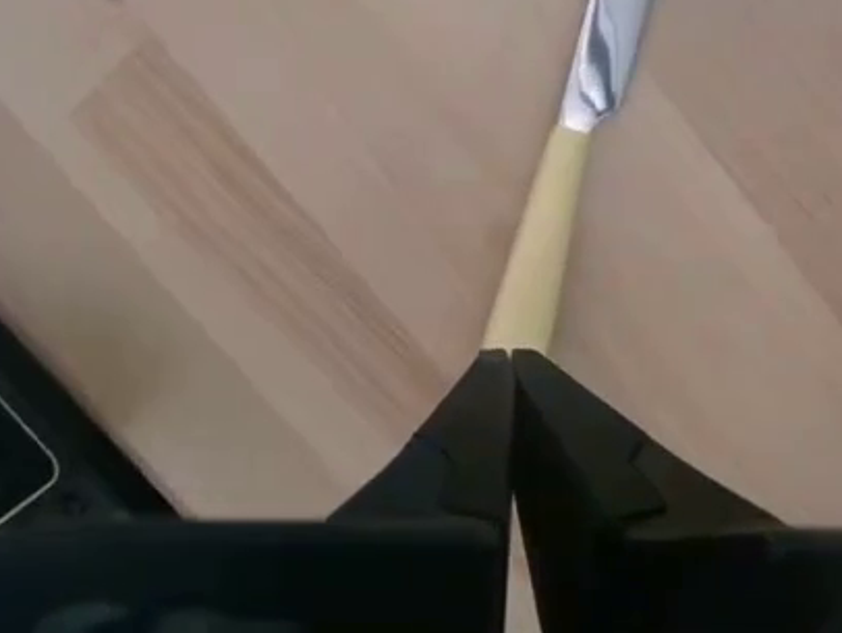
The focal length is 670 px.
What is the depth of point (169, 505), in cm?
20.9
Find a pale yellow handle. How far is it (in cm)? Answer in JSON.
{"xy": [521, 320], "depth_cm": 18.1}
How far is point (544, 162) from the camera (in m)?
0.179
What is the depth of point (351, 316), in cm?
19.2
